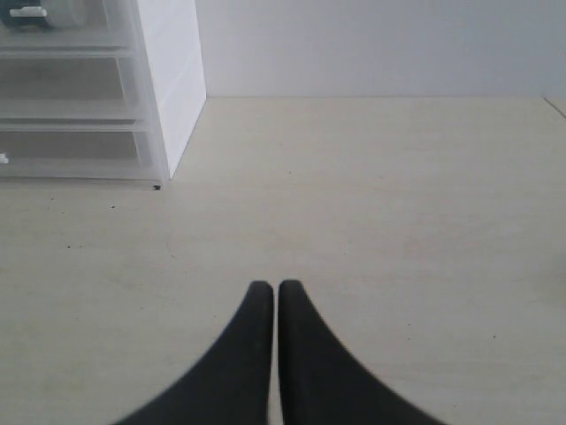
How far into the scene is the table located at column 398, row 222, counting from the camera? Approx. 42.3 centimeters
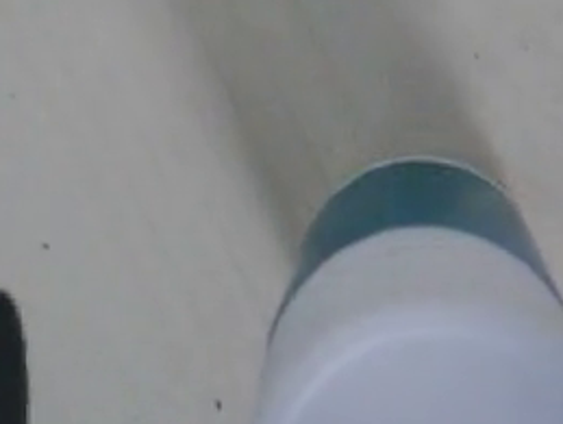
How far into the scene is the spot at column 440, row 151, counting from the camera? Approx. 16.8 centimeters
